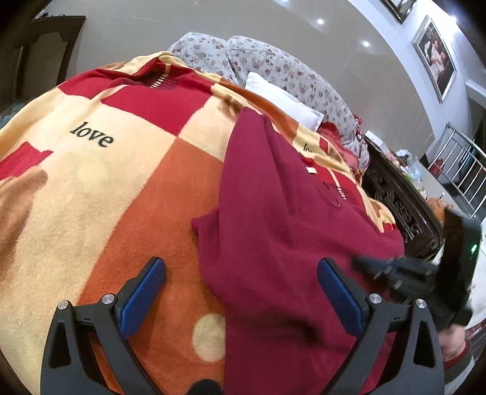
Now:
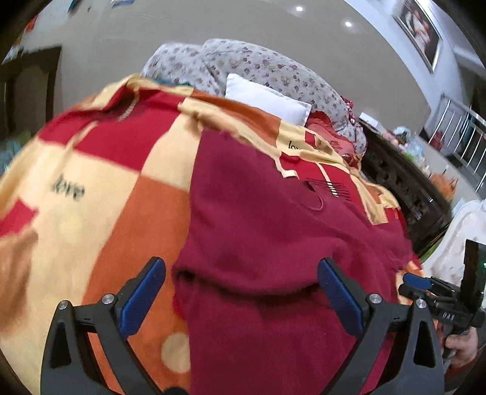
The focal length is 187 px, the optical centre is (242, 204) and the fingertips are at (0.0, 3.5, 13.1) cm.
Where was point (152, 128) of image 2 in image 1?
[187, 100]
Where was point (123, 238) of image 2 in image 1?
[154, 196]
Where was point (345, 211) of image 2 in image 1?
[356, 214]
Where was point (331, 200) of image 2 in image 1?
[344, 202]
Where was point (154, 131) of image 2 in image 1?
[190, 103]
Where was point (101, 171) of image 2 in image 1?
[133, 126]
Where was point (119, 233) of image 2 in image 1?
[151, 190]
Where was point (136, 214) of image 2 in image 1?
[171, 173]
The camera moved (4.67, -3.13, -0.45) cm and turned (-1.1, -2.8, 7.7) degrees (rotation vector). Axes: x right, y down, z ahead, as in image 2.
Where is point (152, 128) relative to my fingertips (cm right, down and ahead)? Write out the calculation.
Same point in image 1: (187, 100)
Lens distortion: too large to triangulate
Estimated depth ~ 24.2 cm
Right of the camera ~ -13.6 cm
Down from the camera ~ -11.5 cm
From the fingertips = (right, down, depth) - fingertips = (-13.6, -11.5, 24.2) - (0.0, 3.5, 13.1) = (-13.6, -15.0, 11.1) cm
If I closed now, would that point be between the fingertips? no
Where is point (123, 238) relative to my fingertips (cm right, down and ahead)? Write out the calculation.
Same point in image 1: (154, 196)
Lens distortion: too large to triangulate
Estimated depth ~ 14.3 cm
Right of the camera ~ -10.8 cm
Down from the camera ~ 3.1 cm
From the fingertips = (right, down, depth) - fingertips = (-10.8, 3.1, 14.3) - (0.0, 3.5, 13.1) = (-10.8, -0.4, 1.2) cm
If I closed now, would that point be between the fingertips? no
